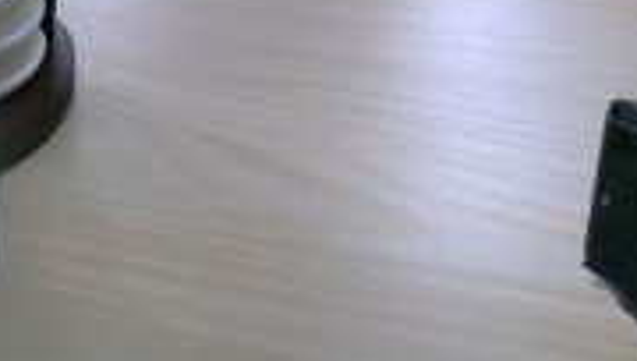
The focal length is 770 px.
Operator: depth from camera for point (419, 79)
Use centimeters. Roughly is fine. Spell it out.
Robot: Twenty-seven centimetres.
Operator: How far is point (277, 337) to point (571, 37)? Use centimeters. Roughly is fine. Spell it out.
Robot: Twenty-one centimetres.
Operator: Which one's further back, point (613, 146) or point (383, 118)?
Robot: Point (383, 118).
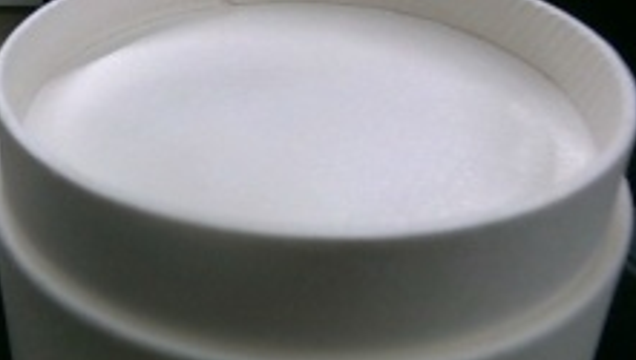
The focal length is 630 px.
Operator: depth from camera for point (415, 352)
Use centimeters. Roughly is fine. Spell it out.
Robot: Six centimetres.
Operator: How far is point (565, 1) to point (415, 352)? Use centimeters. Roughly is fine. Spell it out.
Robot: One hundred fifteen centimetres.
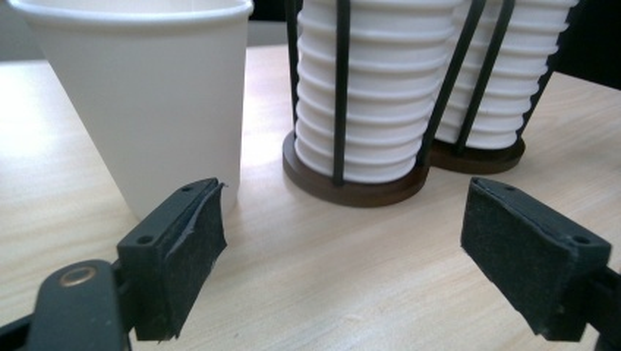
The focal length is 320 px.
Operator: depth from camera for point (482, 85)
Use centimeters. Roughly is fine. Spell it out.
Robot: Twenty-one centimetres.
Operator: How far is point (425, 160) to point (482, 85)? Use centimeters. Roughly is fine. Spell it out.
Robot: Six centimetres.
